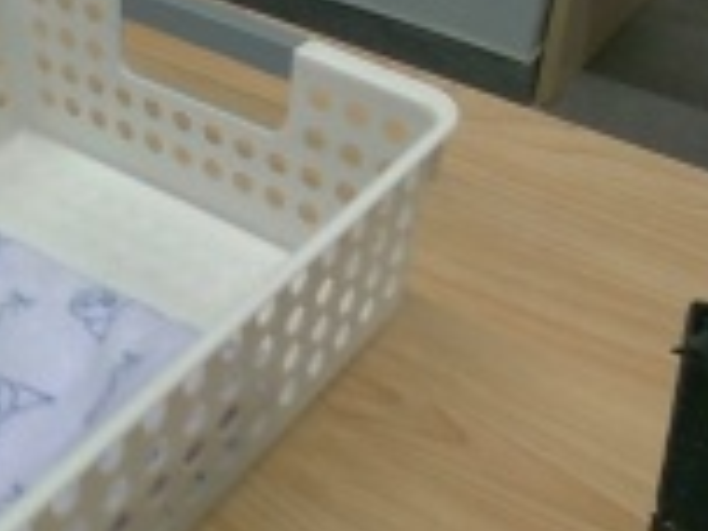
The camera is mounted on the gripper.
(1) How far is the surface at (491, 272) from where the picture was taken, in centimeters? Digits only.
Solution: 38.3
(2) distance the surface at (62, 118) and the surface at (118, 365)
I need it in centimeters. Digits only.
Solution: 16.9
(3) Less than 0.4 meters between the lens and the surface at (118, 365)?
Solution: Yes
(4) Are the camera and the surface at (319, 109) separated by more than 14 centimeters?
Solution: Yes
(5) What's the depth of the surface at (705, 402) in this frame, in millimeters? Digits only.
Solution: 96
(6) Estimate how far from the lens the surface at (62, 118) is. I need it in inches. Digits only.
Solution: 16.4
